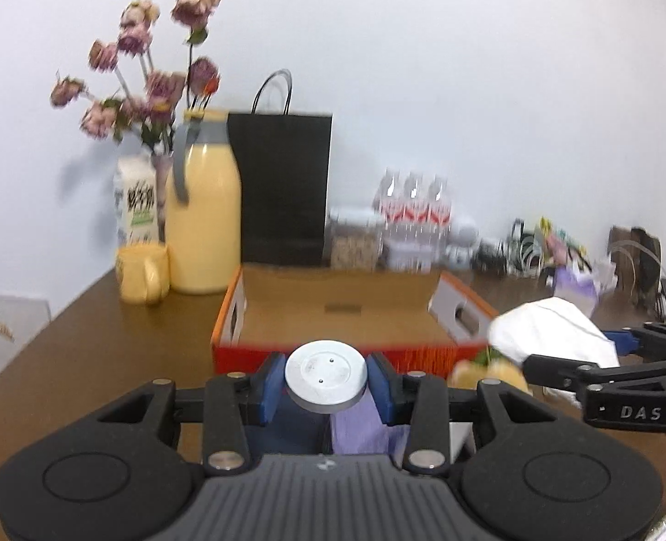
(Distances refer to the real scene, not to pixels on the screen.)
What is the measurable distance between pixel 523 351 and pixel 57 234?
1034 millimetres

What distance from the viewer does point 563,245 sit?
0.850 m

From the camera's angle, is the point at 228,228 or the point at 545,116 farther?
the point at 545,116

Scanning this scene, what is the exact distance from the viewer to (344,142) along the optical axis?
767mm

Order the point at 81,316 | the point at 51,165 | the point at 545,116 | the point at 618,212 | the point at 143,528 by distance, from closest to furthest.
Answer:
the point at 143,528 → the point at 81,316 → the point at 51,165 → the point at 545,116 → the point at 618,212

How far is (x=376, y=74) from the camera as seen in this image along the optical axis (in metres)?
0.721

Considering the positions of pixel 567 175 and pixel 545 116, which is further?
pixel 567 175

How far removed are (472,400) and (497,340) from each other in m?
0.130

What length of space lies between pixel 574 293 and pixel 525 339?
516 mm

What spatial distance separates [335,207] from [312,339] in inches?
17.19

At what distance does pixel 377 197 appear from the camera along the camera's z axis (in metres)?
0.811

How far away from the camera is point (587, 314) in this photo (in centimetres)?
55.6

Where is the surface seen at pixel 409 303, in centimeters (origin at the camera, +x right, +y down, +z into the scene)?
(12.6, 5.4, 55.8)

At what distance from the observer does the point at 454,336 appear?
0.473 meters

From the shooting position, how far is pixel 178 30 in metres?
0.613

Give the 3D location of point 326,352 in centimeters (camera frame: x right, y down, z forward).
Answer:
(-0.3, 3.5, 14.2)

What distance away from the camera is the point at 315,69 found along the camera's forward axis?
0.700 meters

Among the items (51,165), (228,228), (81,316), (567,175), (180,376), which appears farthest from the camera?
(567,175)

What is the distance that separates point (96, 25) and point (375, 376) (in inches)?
40.32

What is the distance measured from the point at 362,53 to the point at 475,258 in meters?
0.596

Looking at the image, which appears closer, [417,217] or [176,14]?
[176,14]

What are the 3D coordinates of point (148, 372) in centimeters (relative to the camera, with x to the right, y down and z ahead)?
(-21.2, 11.7, 34.2)

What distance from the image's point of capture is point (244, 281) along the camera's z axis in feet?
1.647
